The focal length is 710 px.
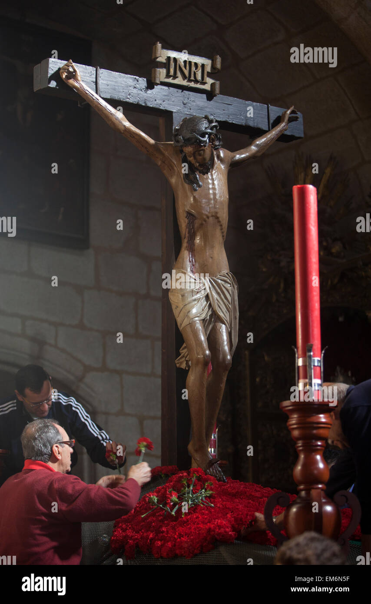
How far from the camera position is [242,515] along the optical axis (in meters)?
2.89

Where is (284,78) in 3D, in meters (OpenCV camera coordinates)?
(0.96, -2.16, 6.83)

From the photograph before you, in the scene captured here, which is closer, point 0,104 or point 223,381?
point 223,381

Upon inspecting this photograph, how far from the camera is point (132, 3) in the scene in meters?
6.79

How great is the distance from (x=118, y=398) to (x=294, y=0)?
4001mm

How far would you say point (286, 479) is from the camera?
659 cm

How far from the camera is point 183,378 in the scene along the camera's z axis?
3.68 metres

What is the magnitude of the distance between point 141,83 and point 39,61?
10.8 feet

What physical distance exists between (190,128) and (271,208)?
3.46 m

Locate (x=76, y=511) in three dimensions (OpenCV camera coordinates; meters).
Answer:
(-0.39, 0.76, 2.56)

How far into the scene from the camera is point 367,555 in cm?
213

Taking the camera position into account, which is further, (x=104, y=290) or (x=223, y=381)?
(x=104, y=290)

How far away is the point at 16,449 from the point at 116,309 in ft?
7.33

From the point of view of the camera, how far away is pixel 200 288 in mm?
3537

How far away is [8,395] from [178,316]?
3.18m

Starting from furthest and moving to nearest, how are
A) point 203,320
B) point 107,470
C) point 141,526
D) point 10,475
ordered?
1. point 107,470
2. point 10,475
3. point 203,320
4. point 141,526

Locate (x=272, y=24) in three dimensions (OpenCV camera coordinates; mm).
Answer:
(805, -2579, 6555)

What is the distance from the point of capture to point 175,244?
3830mm

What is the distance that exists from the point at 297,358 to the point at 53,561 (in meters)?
1.48

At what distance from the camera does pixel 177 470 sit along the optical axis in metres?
3.54

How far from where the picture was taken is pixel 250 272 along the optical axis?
7543 millimetres

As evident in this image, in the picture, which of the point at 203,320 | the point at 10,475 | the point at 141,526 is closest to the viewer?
the point at 141,526
